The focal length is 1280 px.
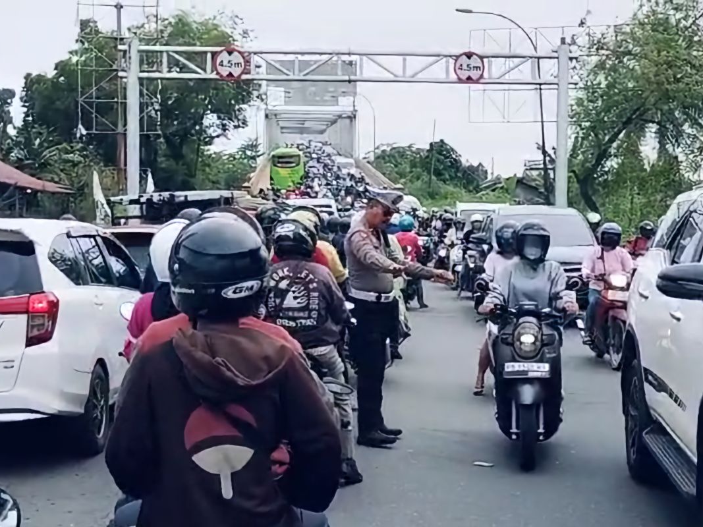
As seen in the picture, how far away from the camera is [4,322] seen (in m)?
8.15

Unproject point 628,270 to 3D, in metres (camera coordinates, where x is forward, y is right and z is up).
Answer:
(14.16, 3.08, -0.08)

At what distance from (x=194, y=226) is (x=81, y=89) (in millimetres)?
43428

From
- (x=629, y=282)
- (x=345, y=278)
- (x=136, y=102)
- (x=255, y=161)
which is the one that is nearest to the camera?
(x=345, y=278)

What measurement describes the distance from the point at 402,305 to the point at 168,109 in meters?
33.0

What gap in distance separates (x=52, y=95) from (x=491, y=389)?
3753 cm

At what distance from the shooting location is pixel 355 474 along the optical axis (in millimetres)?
8336

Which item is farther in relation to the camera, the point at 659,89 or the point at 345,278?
the point at 659,89

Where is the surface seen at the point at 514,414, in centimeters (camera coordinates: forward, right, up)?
(861, 110, -102)

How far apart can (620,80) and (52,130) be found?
2364cm

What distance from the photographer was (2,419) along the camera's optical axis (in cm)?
823

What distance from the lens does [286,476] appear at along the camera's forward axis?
3374 mm

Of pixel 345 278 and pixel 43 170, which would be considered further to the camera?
pixel 43 170

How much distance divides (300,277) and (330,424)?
4.45 metres

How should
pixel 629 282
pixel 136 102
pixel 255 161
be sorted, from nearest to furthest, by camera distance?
pixel 629 282 < pixel 136 102 < pixel 255 161

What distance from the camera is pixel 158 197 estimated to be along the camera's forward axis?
1807cm

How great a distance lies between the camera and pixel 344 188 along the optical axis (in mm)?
37569

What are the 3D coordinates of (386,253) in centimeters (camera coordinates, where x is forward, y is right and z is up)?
(943, 26, 8)

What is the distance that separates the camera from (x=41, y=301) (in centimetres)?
827

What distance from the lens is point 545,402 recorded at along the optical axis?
862 cm

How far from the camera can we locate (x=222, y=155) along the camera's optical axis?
65.7 m

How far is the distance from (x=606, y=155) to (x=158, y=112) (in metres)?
18.5

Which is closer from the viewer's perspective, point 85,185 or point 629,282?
point 629,282
